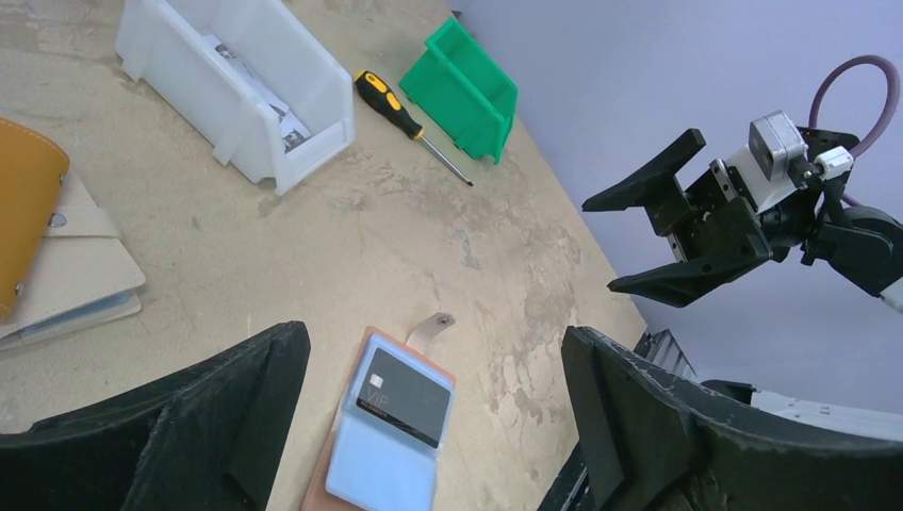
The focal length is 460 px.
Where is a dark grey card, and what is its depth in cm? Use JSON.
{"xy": [403, 396], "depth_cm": 38.5}
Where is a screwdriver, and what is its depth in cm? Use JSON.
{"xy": [374, 91], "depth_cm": 54.0}
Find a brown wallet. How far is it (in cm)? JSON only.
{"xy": [32, 157], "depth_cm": 25.1}
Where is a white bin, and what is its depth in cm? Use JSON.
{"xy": [167, 55], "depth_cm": 34.2}
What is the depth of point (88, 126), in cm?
32.6
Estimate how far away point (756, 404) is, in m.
0.518
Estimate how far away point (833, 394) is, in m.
0.723
